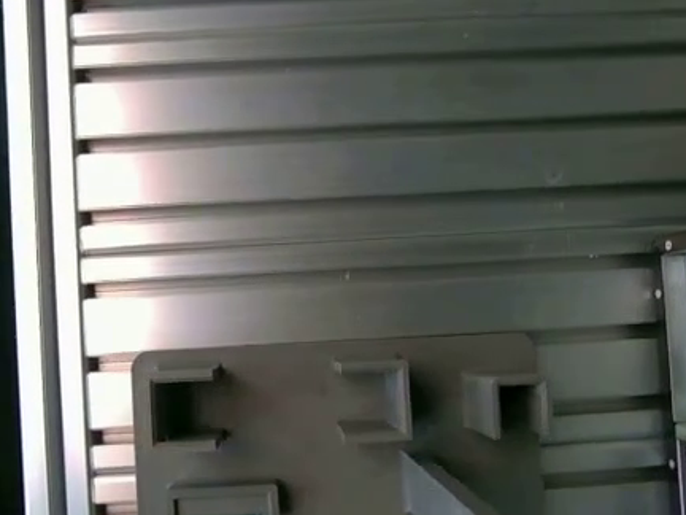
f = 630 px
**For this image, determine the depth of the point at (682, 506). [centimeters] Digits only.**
33.7

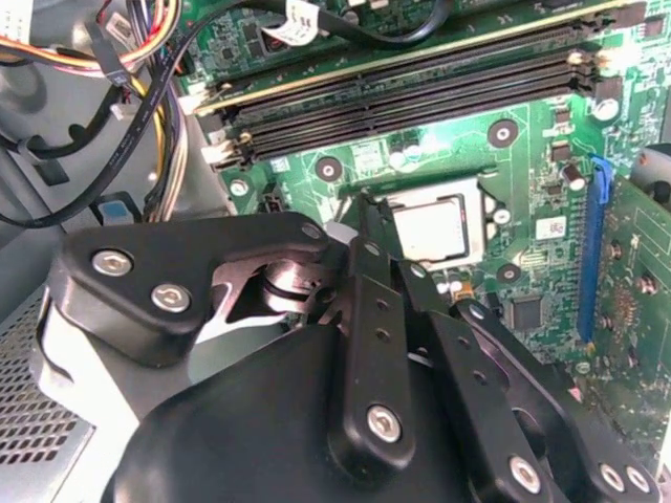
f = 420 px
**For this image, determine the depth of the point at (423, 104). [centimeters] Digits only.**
16.4

